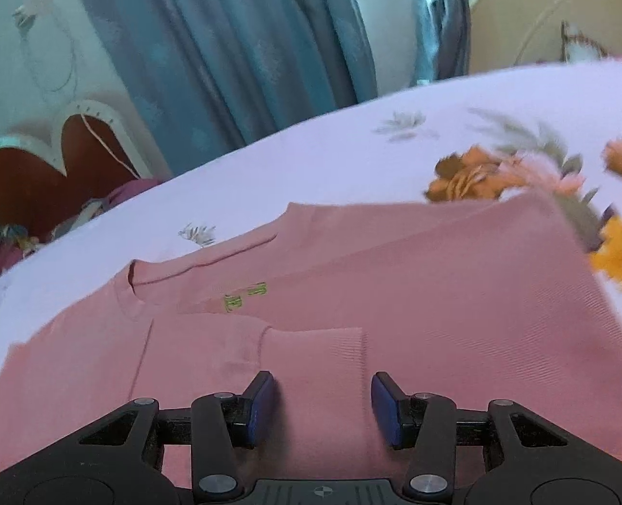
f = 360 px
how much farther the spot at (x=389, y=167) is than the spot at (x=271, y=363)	14.5 centimetres
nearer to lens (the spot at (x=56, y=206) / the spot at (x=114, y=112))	the spot at (x=114, y=112)
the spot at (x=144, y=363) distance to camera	19.5 centimetres
